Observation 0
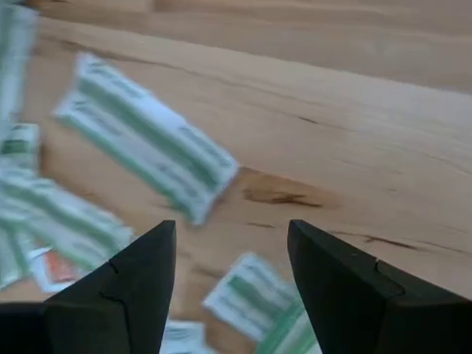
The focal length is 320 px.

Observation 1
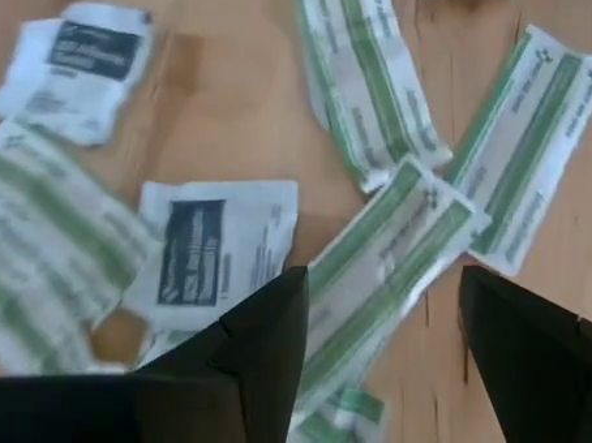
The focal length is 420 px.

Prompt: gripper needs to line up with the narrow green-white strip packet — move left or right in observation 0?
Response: left

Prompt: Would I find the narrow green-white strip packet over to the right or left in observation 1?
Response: right

